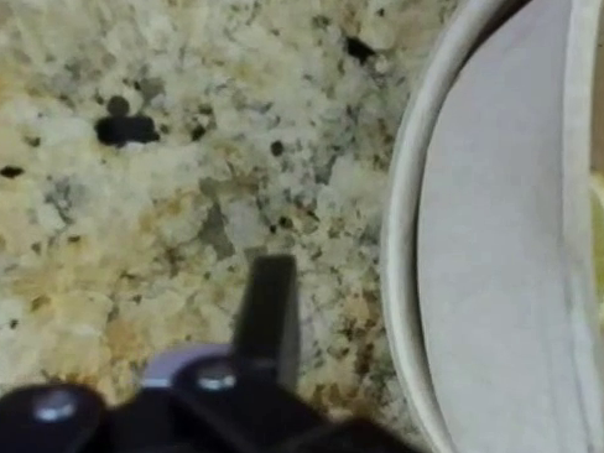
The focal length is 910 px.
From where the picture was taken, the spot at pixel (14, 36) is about 10.0 in away.
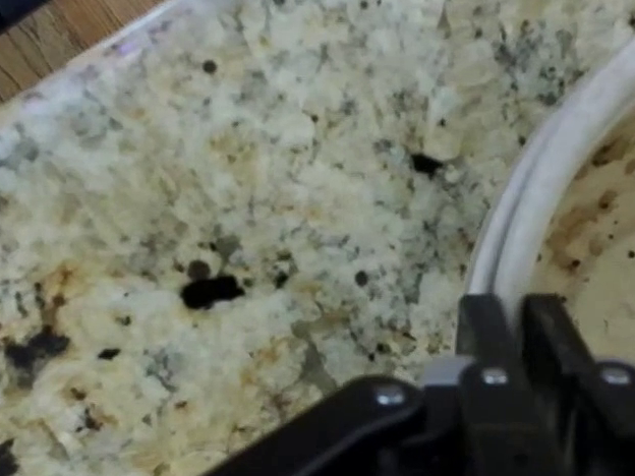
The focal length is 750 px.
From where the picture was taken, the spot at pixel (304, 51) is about 8.9 in away.
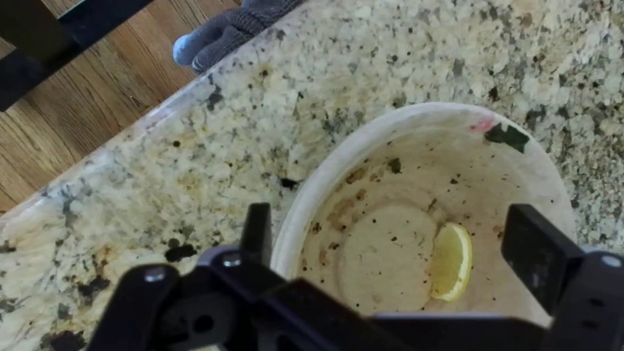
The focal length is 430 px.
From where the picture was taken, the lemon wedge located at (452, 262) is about 11.3 in away.
